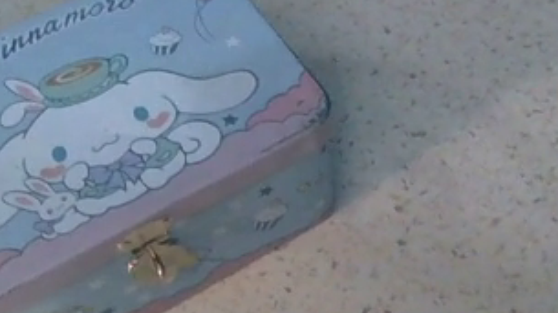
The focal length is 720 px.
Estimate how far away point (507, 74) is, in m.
0.381
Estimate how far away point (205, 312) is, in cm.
30.8
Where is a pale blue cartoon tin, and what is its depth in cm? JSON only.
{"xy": [86, 165], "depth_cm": 27.2}
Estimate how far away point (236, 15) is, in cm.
31.7
